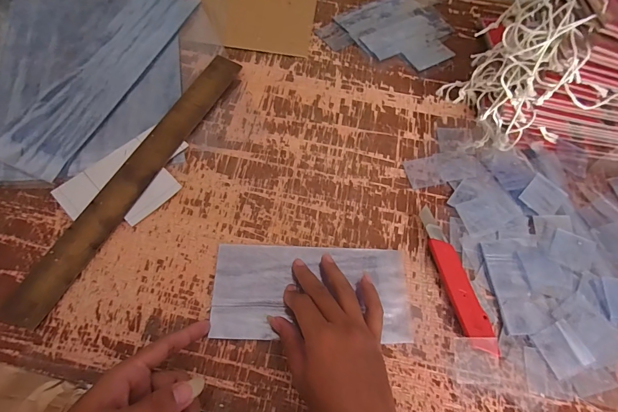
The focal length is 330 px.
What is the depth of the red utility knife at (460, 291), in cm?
38.3
